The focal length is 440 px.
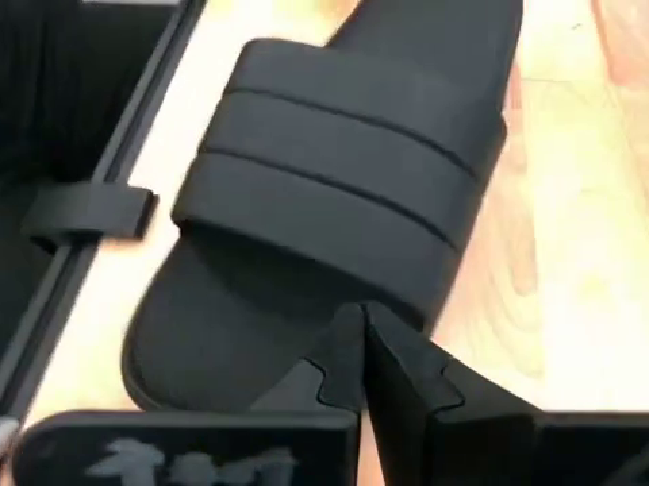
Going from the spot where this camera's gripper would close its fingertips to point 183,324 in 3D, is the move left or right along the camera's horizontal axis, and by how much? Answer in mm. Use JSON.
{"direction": "left", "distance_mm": 60}

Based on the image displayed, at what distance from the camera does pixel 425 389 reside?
0.063m

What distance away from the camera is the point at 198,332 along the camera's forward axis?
15.5 centimetres

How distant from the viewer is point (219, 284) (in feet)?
0.522

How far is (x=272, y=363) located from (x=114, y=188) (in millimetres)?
125

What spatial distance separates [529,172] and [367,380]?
0.153 m

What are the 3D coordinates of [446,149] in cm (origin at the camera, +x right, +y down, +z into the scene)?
(4.2, -3.2, 15.2)

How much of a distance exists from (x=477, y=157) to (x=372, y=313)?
0.292ft

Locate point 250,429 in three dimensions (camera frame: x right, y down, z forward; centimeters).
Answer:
(-0.6, 1.5, 3.4)

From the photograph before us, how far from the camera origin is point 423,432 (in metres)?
0.060

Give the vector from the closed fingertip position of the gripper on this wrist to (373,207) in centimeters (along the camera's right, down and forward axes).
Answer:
(0.8, -3.1, 3.7)

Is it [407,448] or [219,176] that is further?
[219,176]

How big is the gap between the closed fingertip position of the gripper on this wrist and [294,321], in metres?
0.045

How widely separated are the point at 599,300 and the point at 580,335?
17mm

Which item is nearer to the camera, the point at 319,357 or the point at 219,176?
the point at 319,357

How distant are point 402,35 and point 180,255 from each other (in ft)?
0.450

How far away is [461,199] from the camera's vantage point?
0.152m

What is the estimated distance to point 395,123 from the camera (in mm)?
153

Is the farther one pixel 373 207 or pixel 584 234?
pixel 584 234

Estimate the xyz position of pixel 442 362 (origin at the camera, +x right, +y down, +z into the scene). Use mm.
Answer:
(19, 19, 71)

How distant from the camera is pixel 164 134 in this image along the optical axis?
0.231 m

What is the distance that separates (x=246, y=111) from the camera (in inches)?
6.32

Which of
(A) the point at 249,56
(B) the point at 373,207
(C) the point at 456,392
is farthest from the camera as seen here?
(A) the point at 249,56

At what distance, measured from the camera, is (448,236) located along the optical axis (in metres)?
0.148

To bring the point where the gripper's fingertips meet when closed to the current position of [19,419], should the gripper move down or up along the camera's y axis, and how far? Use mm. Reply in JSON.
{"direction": "down", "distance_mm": 49}

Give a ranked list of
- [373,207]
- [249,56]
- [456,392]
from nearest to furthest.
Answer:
1. [456,392]
2. [373,207]
3. [249,56]

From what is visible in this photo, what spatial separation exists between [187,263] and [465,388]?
12.5cm
